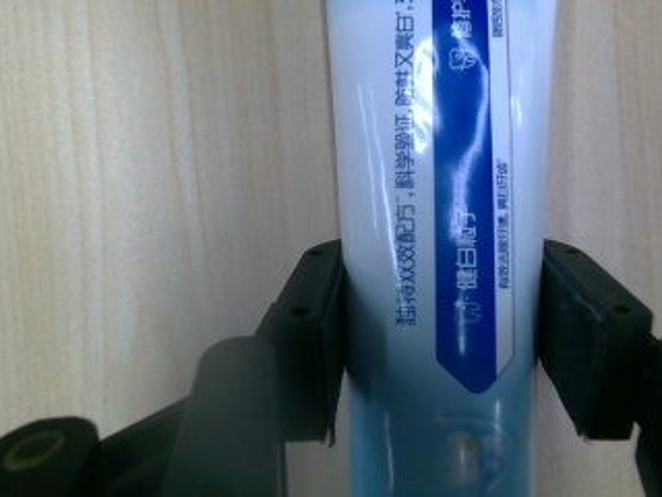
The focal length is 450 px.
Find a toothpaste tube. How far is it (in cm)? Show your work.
Pixel: (435, 208)
Opposite edges: (342, 248), (540, 248)
Span in pixels = 540 - 342 = 198 px
True span ~ 3.5 cm
Distance from the camera = focal length * true span / span in pixels = 450 * 3.5 / 198 = 8.0 cm
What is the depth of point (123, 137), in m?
0.110
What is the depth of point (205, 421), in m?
0.052
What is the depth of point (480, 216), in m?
0.082
